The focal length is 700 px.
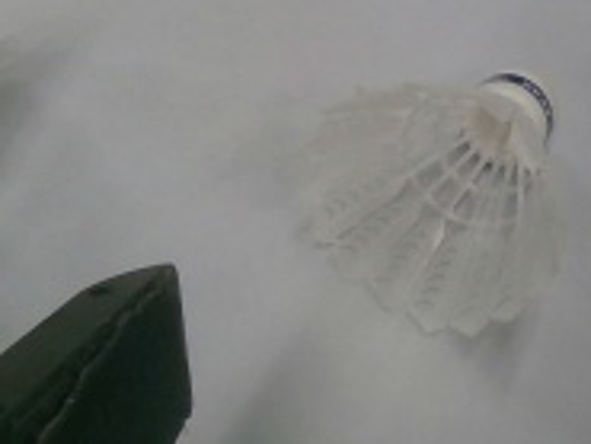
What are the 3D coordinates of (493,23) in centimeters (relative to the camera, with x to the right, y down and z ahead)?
(7.0, -7.0, 23.8)

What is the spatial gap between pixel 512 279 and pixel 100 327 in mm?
128

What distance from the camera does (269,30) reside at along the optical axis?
0.714ft

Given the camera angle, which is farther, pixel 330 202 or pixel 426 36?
pixel 426 36

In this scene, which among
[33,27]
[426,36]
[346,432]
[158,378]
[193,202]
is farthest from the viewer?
[426,36]

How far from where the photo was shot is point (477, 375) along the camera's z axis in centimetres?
16.7

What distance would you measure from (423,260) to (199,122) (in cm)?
7.1

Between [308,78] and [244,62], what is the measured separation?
1.9 centimetres

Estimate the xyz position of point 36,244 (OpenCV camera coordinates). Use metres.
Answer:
(-0.058, 0.005, 0.170)

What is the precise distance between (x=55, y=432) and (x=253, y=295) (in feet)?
0.332

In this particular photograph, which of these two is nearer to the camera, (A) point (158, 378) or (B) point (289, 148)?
(A) point (158, 378)

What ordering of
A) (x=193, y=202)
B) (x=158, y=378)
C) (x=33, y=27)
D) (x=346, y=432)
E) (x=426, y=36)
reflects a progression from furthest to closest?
(x=426, y=36)
(x=33, y=27)
(x=193, y=202)
(x=346, y=432)
(x=158, y=378)

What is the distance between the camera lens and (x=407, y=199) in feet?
0.627

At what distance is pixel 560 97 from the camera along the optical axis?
0.224m

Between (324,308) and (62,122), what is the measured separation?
8.1 cm

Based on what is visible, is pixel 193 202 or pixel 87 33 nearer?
pixel 193 202

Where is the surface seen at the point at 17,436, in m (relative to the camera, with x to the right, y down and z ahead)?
(-0.024, 0.019, 0.066)

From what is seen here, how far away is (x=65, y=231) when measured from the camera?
0.566ft

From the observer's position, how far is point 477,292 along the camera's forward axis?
17.9cm

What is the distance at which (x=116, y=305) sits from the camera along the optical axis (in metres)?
0.087

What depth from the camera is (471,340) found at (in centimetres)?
17.2

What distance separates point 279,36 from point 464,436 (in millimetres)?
130

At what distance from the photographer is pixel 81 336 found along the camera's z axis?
0.261 ft
